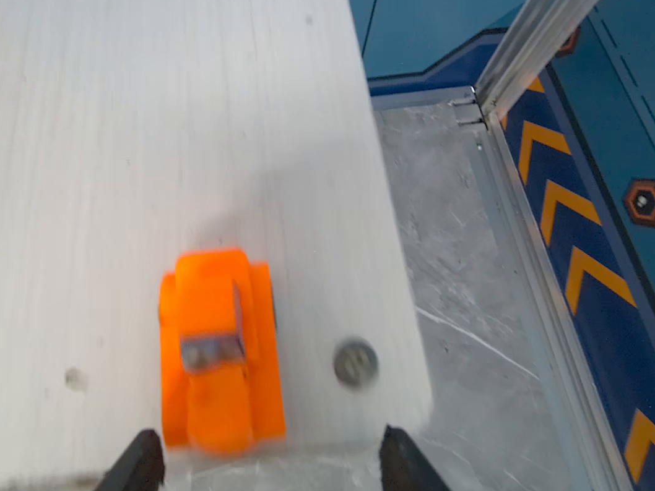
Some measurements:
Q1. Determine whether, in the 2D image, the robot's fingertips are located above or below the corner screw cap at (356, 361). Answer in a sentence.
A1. In the 2D image, the robot's fingertips are below the corner screw cap at (356, 361).

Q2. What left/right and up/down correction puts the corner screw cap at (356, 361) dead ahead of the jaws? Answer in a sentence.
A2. The offset is 25 mm to the right and 3 mm up.

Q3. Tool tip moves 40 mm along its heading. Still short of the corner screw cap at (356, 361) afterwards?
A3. no

